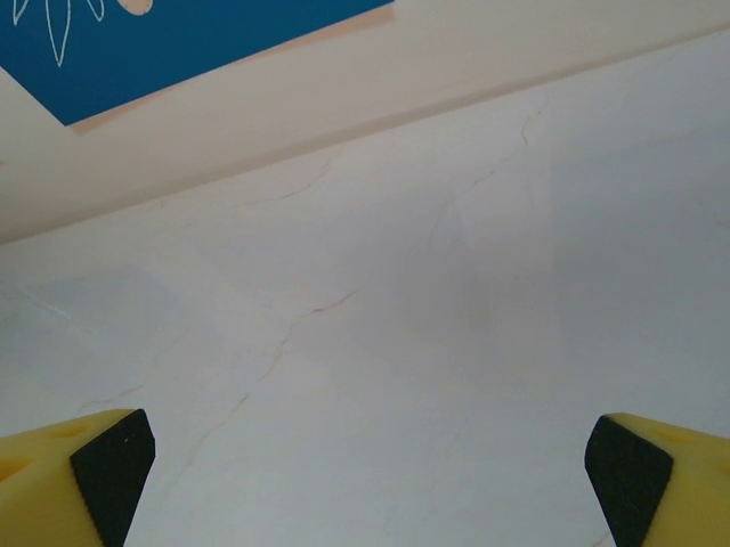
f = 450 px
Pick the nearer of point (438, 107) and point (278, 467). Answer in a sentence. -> Point (278, 467) is closest.
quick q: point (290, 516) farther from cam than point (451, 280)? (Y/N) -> N
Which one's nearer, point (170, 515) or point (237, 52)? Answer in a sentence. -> That's point (170, 515).
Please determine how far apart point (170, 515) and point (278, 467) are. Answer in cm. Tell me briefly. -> approx 9.5 cm
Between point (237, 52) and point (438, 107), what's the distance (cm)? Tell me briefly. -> roughly 21.9 cm
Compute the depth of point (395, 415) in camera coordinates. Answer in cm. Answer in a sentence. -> The camera is 32.0 cm from point (395, 415).
